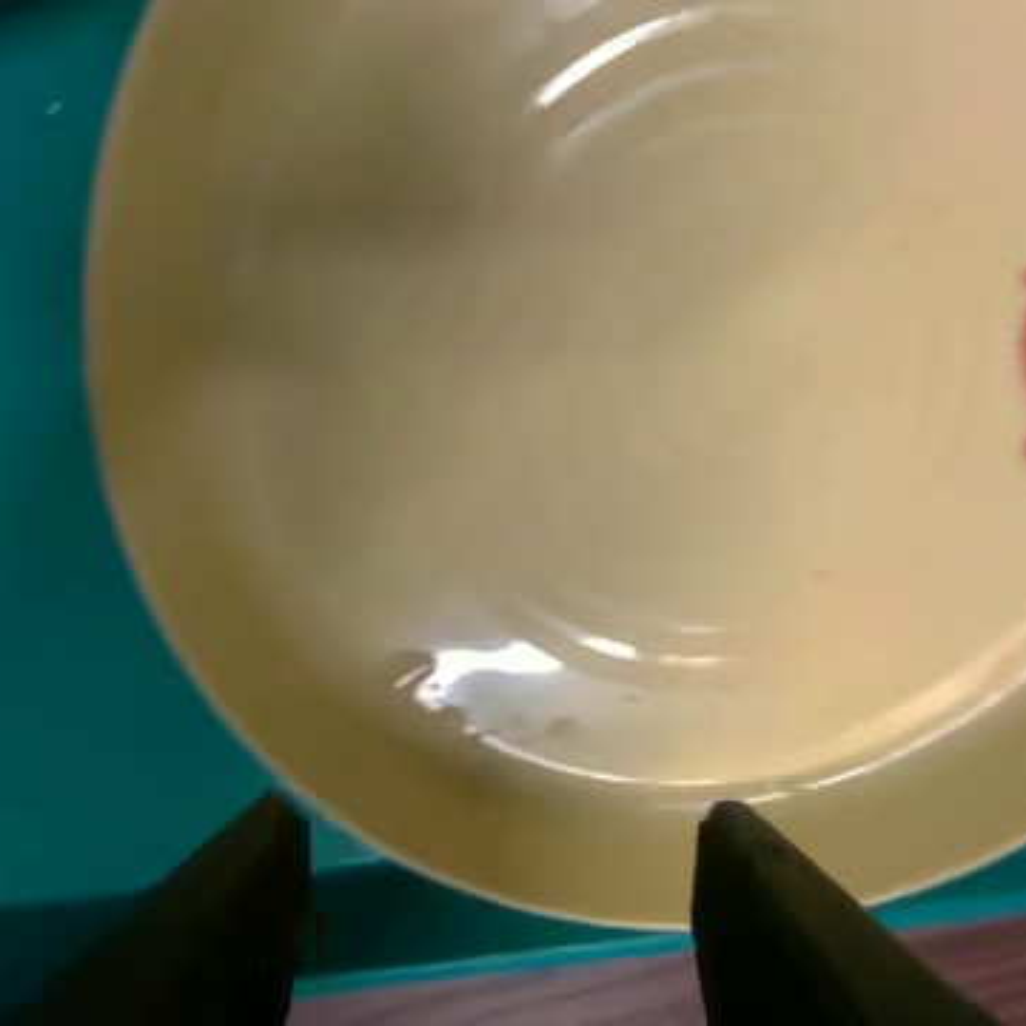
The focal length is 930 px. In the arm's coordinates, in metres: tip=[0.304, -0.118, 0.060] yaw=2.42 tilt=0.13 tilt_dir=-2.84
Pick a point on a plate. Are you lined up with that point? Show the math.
Plate: at (748, 374)
Going straight down, the gripper lands at: (473, 594)
Offset right in the image ~ 0.043 m
Offset up in the image ~ 0.036 m
Image right, in the arm's axes = (cos(yaw), sin(yaw)) = (cos(2.42), sin(2.42)) = (-0.751, 0.661)
Image up, in the arm's axes = (-sin(yaw), cos(yaw)) = (-0.661, -0.751)
Move = offset right * image right + offset up * image up = 0.043 * (-0.751, 0.661) + 0.036 * (-0.661, -0.751) = (-0.056, 0.001) m
New position = tip + move = (0.304, -0.118) + (-0.056, 0.001) = (0.248, -0.117) m
Length of the move = sqrt((-0.056)**2 + 0.001**2) = 0.056 m
Lined up (within 0.02 m)? 0.056 >= 0.02, so no
